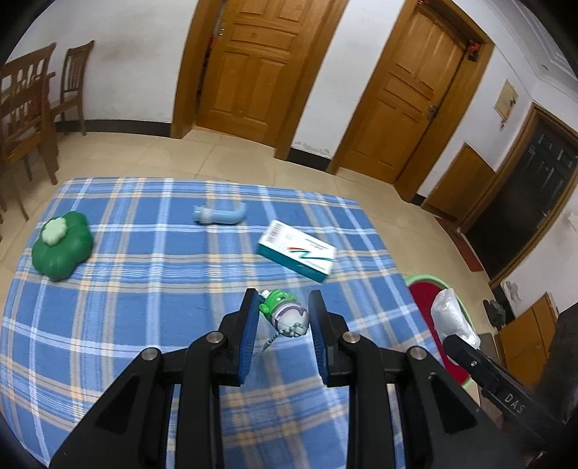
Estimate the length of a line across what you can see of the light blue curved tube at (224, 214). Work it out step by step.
Actual size ≈ 6.8 cm
Edges: (193, 218), (246, 212)
Size in the image = sqrt((246 - 193)^2 + (218 - 212)^2) = 53 px
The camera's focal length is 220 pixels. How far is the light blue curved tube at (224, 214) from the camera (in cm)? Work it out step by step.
Depth = focal length * actual size / size in the image = 220 * 6.8 / 53 = 28.2 cm
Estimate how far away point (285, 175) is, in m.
1.545
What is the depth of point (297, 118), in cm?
146.1
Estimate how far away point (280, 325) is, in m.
0.111
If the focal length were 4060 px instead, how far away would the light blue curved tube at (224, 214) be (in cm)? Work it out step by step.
Depth = focal length * actual size / size in the image = 4060 * 6.8 / 53 = 520.9 cm
